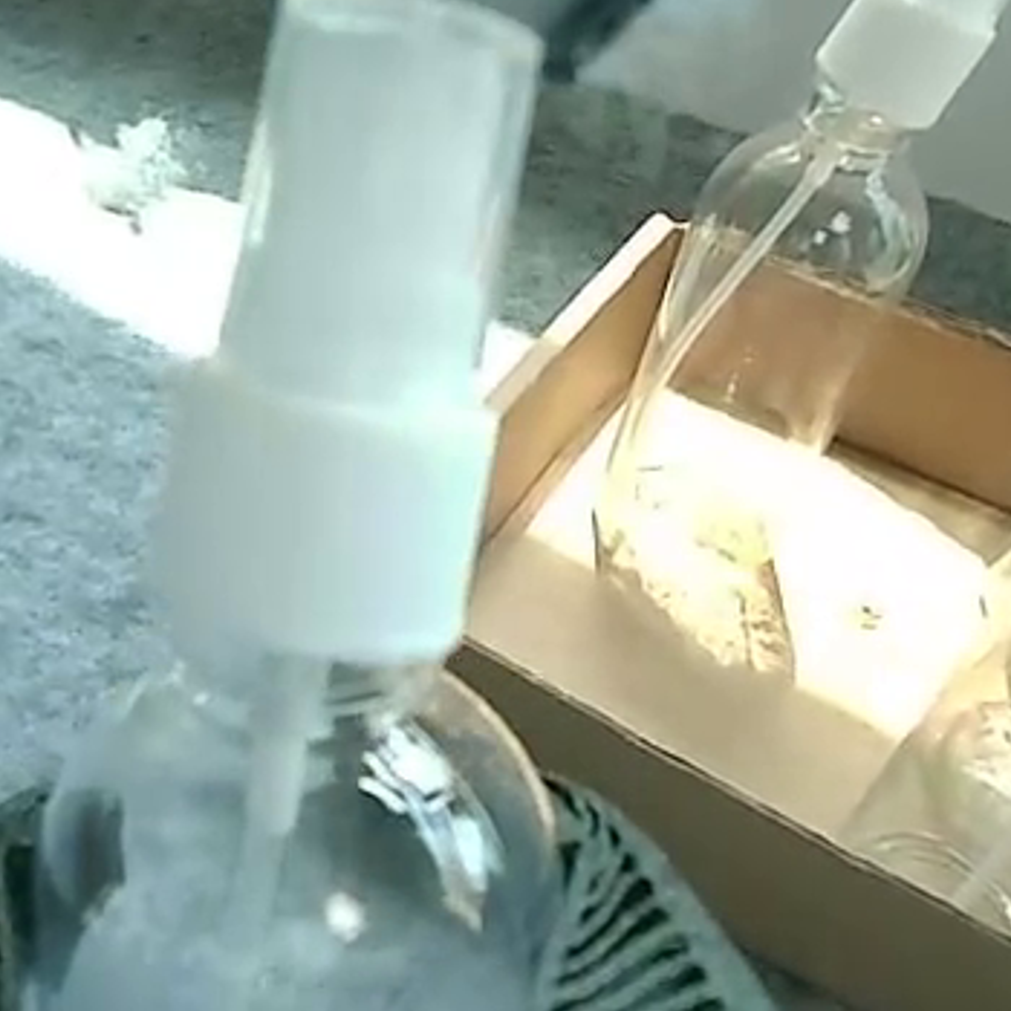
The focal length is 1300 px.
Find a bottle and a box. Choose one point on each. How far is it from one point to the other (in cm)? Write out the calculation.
Bottle: at (746, 368), depth ≈ 25.1 cm
Box: at (899, 521), depth ≈ 30.5 cm
Difference across the image ≈ 5.9 cm
Depth difference = 30.5 - 25.1 = 5.4 cm
Total distance = sqrt(difference across the image^2 + depth difference^2) = sqrt(5.9^2 + 5.4^2) = 8.0 cm
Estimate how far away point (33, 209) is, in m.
0.363
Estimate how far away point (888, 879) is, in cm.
19.5
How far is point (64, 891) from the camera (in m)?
0.102
